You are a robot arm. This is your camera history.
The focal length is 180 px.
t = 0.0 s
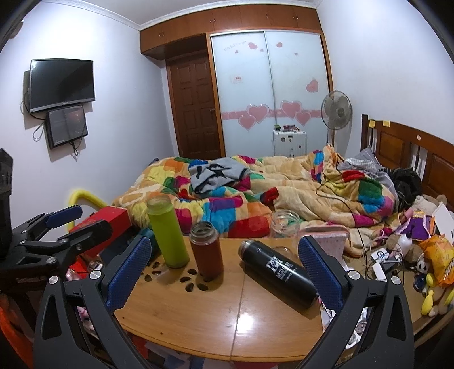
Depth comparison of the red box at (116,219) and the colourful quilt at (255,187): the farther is the colourful quilt.
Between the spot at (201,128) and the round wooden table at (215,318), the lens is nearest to the round wooden table at (215,318).
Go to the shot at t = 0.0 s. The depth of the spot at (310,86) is 1778 millimeters.
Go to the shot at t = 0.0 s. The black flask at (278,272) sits 294 millimeters from the camera.
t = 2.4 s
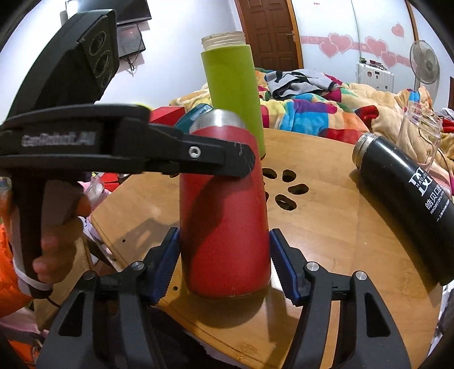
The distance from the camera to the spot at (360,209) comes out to 150 millimeters.
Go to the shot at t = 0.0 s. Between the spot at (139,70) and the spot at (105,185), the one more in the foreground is the spot at (105,185).
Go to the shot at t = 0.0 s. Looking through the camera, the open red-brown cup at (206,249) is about 330 millimeters away.
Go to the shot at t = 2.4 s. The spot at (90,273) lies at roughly 61 millimeters from the camera.
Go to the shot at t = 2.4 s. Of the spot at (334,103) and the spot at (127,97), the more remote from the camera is the spot at (127,97).
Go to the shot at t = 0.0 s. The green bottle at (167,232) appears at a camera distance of 358 millimeters.
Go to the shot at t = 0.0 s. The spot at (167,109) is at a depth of 2767 millimeters.
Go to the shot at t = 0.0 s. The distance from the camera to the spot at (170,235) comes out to 364 millimeters.
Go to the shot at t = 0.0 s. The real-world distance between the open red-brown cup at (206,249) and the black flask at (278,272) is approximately 148 millimeters.
